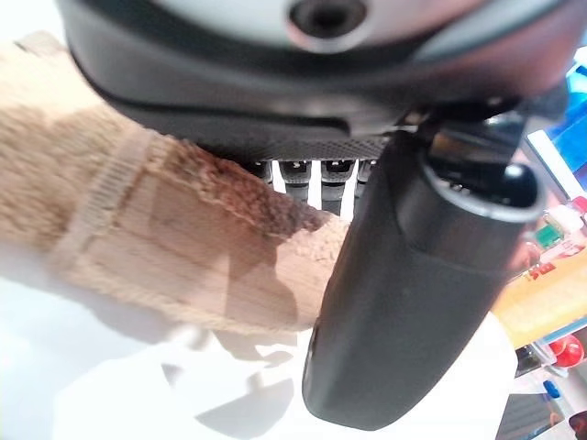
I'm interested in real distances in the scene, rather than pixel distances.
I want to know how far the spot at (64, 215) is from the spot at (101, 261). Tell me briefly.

2.1 centimeters

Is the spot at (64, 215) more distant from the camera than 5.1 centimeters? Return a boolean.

True

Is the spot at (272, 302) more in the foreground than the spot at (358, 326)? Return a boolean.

False

